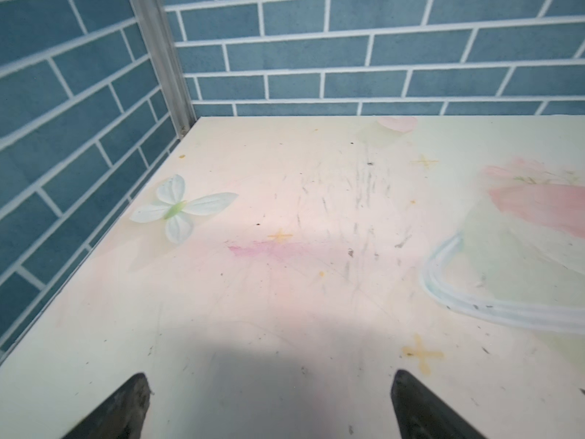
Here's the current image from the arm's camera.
> What's the camera's distance to point column 99, row 350? A rough figure will do.
163 mm
> Which is closer to the camera if you compare point column 103, row 391 and point column 518, row 166?
Point column 103, row 391
> What depth would a depth sensor at the camera report for point column 459, row 52? A rough figure will do.
375 mm
> Tell me if point column 342, row 149 is nearer to the camera than 190 mm. Return a boolean.
False
> I'm wondering how far point column 342, row 149 is from point column 103, row 391. A rough figure will do.
332 mm
> which one closer to camera, point column 238, row 72 or point column 156, row 304?
Point column 156, row 304
> Could you work out the distance between point column 518, row 166 and point column 99, row 350? A rough figure will do.
436 mm
